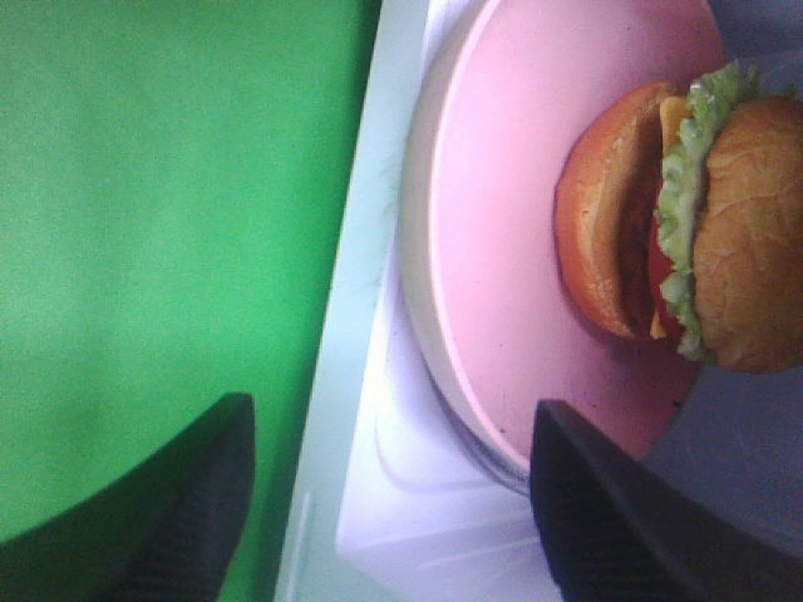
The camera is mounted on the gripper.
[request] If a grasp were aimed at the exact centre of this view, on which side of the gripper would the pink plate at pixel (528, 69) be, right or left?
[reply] right
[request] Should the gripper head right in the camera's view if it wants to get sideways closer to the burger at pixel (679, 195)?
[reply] yes
